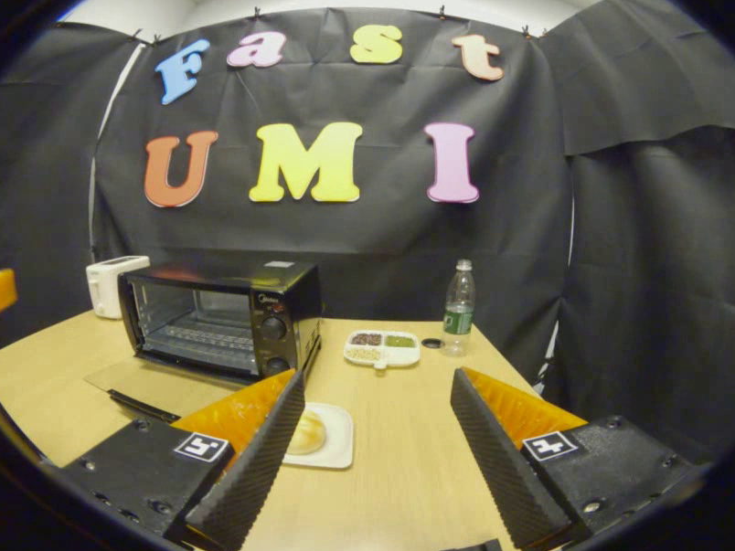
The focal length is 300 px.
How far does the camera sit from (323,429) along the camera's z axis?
0.333m

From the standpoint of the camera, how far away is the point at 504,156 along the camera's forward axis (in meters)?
0.835

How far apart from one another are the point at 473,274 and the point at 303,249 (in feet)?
1.787

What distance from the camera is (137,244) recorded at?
85.6 centimetres

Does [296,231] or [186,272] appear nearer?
[186,272]

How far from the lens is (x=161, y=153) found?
799 mm

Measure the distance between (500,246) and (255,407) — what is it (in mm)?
926

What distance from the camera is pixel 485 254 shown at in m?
0.885

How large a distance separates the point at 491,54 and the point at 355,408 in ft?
4.511

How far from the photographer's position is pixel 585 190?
0.713 meters

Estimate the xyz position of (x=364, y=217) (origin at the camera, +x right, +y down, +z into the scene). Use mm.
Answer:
(-10, -198, 874)

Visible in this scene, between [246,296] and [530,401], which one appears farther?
[246,296]

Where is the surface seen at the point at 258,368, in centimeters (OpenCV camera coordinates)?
(-17.6, 17.2, 42.8)

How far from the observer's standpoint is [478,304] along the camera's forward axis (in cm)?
91.1

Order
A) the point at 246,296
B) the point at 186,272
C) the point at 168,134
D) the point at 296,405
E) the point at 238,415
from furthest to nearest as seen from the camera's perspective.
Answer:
1. the point at 168,134
2. the point at 186,272
3. the point at 246,296
4. the point at 296,405
5. the point at 238,415

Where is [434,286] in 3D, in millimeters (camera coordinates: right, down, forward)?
(211, 40, 905)

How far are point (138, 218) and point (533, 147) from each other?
1.485 metres

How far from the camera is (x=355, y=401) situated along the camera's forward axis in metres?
0.429

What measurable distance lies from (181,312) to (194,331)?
0.229 feet

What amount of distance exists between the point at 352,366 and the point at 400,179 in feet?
2.081

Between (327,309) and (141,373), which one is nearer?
(141,373)

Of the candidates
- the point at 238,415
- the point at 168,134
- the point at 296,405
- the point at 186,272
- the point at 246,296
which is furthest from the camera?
the point at 168,134

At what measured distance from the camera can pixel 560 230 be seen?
834mm
